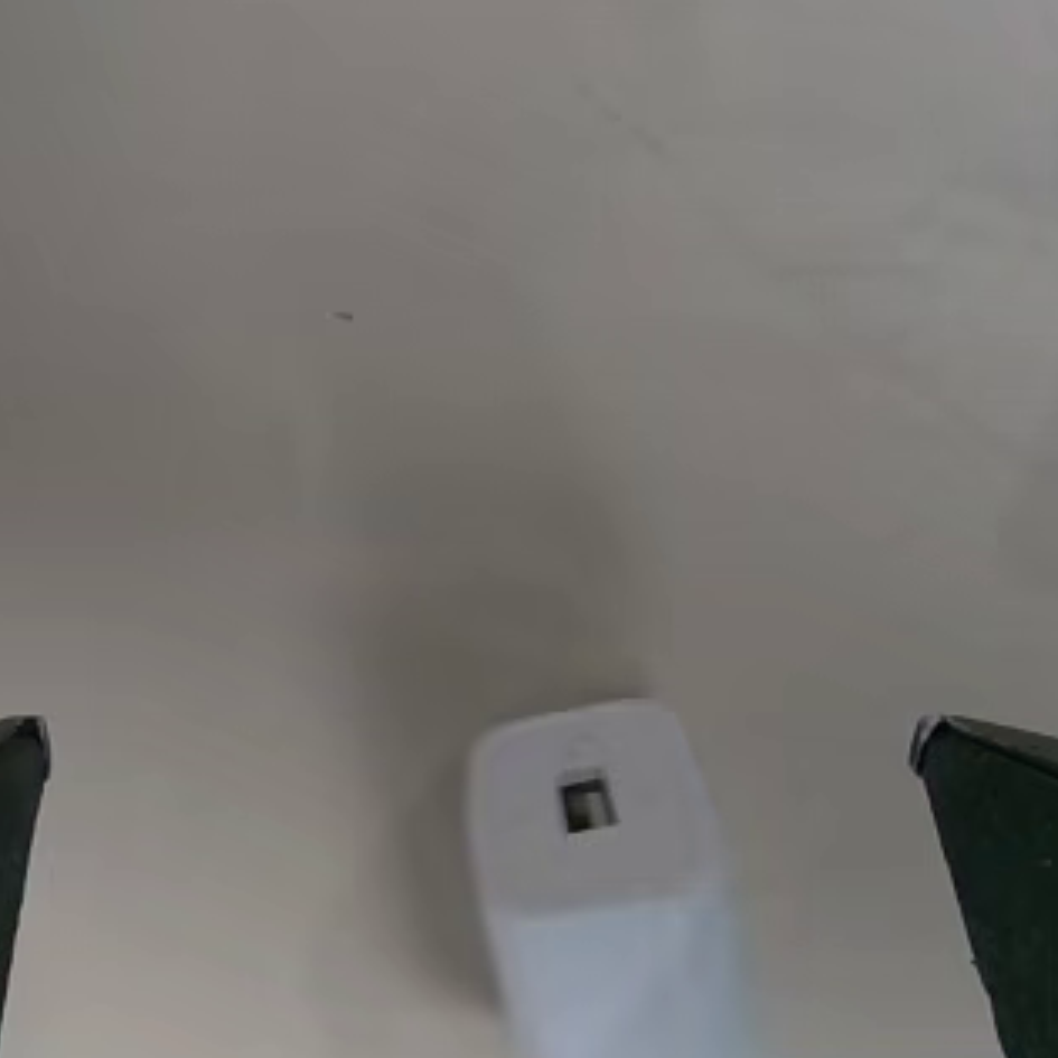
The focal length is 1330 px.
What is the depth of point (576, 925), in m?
0.118
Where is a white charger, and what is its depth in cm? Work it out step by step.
Location: (619, 979)
Opposite edges: (508, 1017), (739, 971)
Apparent size = sqrt((739 - 508)^2 + (1017 - 971)^2) = 236 px
Real size: about 2.1 cm
Depth = focal length * real size / apparent size = 1330 * 2.1 / 236 = 11.8 cm
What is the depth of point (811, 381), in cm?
12.5
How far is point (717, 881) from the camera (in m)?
0.117
